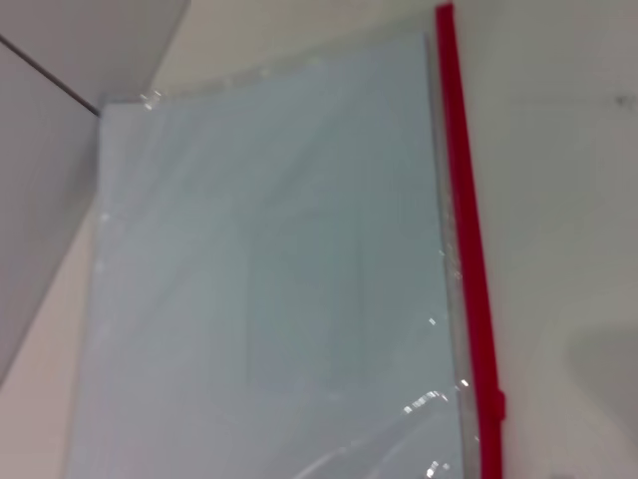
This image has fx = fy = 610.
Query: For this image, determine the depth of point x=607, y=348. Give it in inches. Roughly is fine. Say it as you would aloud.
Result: Nine inches
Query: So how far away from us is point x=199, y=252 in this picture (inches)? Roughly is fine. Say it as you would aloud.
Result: Thirteen inches
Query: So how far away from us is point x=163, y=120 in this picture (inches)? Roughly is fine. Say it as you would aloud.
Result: Fifteen inches
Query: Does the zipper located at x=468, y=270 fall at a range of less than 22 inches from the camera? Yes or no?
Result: Yes
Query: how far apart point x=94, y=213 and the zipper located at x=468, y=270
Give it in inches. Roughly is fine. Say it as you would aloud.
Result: Nine inches
